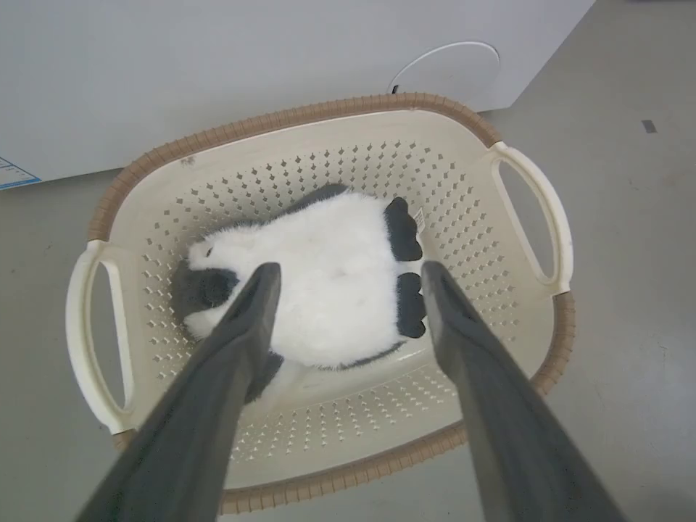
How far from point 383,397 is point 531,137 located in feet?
1.23

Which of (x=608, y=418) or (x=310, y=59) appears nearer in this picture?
(x=310, y=59)

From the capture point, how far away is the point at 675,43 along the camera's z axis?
19.92 inches

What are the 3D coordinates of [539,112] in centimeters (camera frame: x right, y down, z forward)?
(25.6, -20.1, 46.0)

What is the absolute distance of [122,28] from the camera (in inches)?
8.97

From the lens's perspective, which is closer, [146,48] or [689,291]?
[146,48]

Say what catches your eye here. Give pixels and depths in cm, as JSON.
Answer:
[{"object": "fluffy white panda-like plush toy", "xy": [332, 291], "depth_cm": 25.8}, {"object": "cream-white perforated plastic basket", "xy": [302, 114], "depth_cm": 26.7}]

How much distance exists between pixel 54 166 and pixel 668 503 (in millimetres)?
729

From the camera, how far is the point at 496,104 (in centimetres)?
39.3

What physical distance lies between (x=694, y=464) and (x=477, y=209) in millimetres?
373

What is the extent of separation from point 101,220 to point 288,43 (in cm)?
18.4

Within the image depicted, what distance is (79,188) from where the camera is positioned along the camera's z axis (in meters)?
0.41

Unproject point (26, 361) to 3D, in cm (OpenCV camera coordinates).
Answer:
(-33.3, 10.4, 36.4)

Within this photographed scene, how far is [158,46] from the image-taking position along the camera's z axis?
0.810ft

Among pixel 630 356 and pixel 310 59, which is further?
pixel 630 356

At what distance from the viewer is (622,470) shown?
35.2 cm

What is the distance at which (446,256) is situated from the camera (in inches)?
14.77

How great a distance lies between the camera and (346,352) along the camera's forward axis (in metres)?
0.28
